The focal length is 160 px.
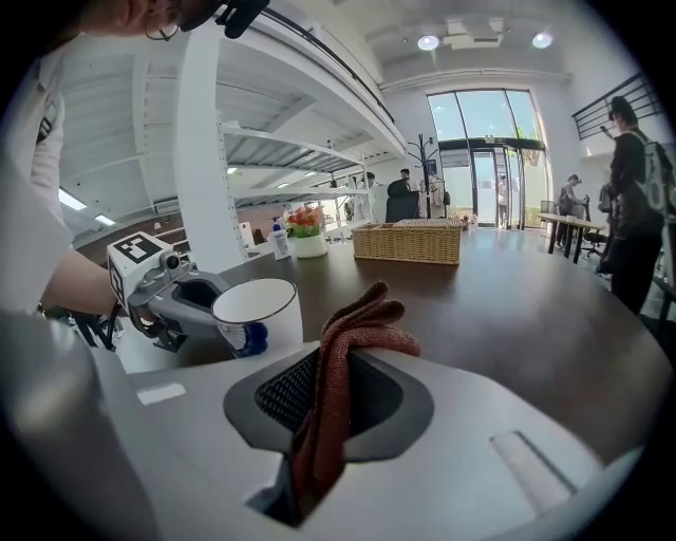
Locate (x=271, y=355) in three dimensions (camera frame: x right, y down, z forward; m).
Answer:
(-0.036, 0.051, 0.078)

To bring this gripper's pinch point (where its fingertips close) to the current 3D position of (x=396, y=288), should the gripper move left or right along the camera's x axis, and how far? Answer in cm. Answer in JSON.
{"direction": "right", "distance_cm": 12.3}

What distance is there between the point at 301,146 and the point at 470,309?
1.602m

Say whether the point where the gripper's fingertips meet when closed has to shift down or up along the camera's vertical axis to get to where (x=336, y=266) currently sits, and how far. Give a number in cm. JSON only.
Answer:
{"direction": "up", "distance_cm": 4.6}

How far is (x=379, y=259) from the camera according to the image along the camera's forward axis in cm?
46.2

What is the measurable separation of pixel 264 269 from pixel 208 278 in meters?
0.365

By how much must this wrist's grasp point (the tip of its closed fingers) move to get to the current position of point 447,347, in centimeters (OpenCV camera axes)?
(13.4, 4.2, 4.2)

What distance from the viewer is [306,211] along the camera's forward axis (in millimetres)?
525

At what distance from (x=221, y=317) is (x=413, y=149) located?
18.408ft

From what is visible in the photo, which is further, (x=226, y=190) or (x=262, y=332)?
(x=226, y=190)

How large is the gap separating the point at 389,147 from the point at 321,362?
470.1 cm

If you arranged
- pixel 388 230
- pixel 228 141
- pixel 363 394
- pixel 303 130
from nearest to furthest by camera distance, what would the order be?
pixel 363 394
pixel 388 230
pixel 228 141
pixel 303 130

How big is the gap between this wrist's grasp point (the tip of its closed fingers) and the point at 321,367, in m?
0.022

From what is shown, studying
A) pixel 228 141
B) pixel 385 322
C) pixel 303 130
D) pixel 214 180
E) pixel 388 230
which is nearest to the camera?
pixel 385 322

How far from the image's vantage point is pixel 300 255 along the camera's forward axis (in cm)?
60.2

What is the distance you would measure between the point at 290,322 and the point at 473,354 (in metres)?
0.194

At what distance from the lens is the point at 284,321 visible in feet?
0.382

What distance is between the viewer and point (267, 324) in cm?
10.6

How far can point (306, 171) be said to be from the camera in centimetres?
212.8

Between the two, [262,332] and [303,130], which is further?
[303,130]

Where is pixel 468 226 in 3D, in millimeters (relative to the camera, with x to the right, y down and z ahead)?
(3706, -1058, 3653)

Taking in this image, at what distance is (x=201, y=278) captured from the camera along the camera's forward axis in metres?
0.175

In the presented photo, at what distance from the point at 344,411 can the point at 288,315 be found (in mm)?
78

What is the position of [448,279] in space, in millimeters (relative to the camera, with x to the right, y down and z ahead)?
(232, 32, 290)

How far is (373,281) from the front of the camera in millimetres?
337

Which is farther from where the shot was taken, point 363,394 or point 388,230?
point 388,230

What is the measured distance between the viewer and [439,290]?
0.262 metres
